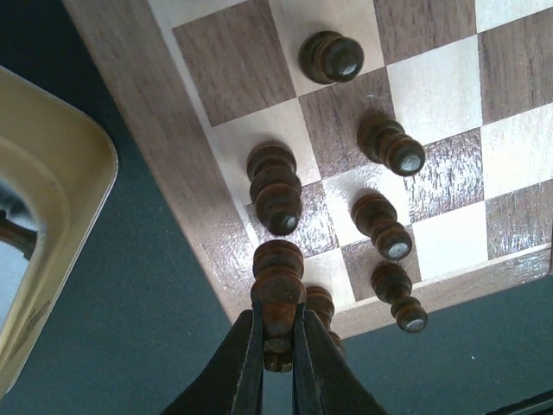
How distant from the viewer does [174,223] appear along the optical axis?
153 millimetres

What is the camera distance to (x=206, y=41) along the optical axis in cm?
10.1

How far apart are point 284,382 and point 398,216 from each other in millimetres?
133

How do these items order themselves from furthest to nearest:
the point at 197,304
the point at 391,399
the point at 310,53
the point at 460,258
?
the point at 391,399, the point at 197,304, the point at 460,258, the point at 310,53

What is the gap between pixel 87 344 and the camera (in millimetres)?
180

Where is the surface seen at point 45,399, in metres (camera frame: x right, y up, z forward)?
(-0.135, -0.110, 0.195)

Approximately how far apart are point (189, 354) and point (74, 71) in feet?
0.49

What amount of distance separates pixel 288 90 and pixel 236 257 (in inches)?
2.60

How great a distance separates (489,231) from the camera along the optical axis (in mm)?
139

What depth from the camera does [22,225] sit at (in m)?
0.15

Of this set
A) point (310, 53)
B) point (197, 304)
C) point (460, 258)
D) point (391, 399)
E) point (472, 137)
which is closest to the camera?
point (310, 53)

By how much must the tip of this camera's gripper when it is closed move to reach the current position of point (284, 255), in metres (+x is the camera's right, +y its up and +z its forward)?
(0.001, 0.019, 0.007)

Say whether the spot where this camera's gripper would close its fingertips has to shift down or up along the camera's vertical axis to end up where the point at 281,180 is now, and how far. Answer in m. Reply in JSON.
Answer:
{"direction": "up", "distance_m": 0.041}

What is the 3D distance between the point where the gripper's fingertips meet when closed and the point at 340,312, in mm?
65

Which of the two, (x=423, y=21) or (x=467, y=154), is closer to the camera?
(x=423, y=21)

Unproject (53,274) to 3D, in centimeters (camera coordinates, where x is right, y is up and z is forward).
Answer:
(-8.0, -2.3, 11.9)

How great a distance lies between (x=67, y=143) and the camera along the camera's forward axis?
11.1 centimetres

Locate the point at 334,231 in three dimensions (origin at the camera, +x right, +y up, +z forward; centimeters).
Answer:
(2.2, -0.8, 13.3)

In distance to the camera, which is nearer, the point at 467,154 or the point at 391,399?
the point at 467,154

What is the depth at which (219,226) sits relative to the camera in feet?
0.42

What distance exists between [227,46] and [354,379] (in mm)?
94

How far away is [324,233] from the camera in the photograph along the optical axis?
133 mm

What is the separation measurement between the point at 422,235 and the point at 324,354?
0.296 feet

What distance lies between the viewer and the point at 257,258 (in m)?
0.10

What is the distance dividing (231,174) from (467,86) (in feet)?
0.28

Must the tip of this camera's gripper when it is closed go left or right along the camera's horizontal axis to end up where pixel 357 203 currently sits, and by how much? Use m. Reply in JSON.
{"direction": "right", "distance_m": 0.029}
